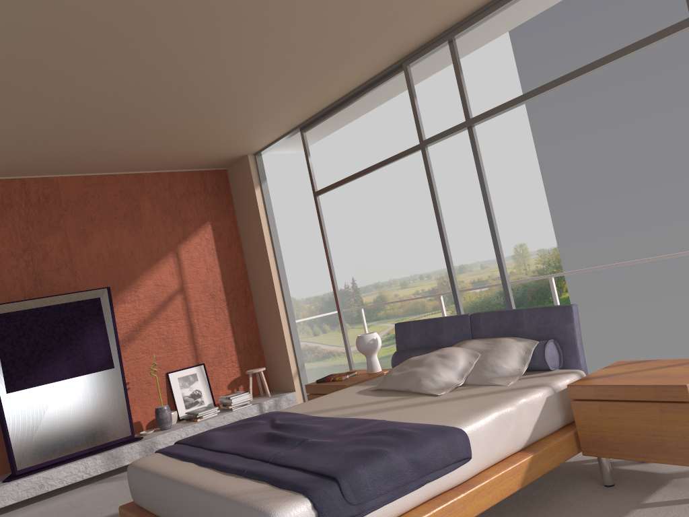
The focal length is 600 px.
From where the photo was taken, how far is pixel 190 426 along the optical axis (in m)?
6.21

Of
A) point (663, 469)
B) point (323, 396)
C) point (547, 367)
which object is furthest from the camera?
point (323, 396)

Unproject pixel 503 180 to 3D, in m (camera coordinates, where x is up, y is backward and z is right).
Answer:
(3.12, -23.94, 6.38)

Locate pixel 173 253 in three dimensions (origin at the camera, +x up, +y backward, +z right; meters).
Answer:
(0.06, -7.03, -2.02)

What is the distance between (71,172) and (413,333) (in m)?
4.13

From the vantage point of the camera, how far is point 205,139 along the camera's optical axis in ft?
20.4

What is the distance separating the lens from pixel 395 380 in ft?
13.3

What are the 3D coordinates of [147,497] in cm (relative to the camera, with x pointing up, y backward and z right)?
(-132, -330, -109)

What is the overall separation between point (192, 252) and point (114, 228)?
0.93 metres

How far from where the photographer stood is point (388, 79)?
535 cm

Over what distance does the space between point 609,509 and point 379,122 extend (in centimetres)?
2236

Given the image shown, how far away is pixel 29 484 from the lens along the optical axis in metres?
5.27

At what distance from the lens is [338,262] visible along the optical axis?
24.0 metres

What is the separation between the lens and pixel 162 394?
667cm

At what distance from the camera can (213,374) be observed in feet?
23.2

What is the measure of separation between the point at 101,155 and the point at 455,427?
475cm

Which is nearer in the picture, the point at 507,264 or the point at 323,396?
the point at 323,396

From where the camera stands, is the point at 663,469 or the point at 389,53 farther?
the point at 389,53

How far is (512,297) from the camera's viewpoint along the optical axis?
464 centimetres

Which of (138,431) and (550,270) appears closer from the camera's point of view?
(138,431)

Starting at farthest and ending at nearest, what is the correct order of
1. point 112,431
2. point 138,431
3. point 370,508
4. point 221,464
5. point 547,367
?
point 138,431
point 112,431
point 547,367
point 221,464
point 370,508

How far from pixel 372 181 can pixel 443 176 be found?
113 inches

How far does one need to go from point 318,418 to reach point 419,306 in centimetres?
2047
